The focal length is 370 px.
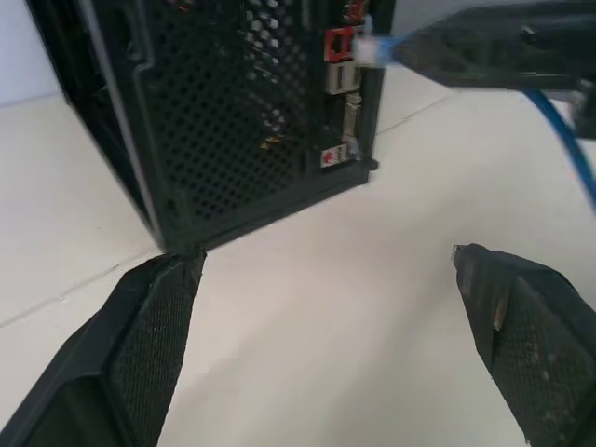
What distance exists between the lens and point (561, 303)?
66mm

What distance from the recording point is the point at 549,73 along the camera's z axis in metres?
0.116

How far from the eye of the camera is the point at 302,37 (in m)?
0.211

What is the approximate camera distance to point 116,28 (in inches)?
6.13

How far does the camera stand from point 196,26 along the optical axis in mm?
174

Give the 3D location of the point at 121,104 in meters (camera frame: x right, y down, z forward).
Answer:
(-0.084, -0.057, 0.173)

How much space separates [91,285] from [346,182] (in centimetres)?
19.7

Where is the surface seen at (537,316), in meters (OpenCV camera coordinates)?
(0.044, 0.017, 0.067)

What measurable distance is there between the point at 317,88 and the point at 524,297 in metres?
0.198

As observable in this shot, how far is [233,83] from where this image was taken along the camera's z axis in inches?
7.90

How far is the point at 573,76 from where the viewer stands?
4.48 inches

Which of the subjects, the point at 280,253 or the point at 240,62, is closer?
the point at 240,62

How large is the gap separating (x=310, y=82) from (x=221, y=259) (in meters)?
0.129

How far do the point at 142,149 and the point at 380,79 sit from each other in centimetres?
16.9

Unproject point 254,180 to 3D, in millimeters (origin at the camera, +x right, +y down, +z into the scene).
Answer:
(-29, -30, 245)

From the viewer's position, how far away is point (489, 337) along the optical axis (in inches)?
3.27

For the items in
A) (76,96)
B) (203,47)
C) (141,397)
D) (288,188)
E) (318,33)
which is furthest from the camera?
(76,96)

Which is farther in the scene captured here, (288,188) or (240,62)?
(288,188)

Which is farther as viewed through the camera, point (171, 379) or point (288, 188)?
point (288, 188)

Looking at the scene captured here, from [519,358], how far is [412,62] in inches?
4.65

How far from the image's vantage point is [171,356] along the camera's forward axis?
0.263 ft

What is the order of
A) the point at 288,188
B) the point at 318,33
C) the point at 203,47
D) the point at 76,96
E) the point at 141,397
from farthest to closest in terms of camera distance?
the point at 76,96
the point at 288,188
the point at 318,33
the point at 203,47
the point at 141,397

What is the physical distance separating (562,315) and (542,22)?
9.7 cm
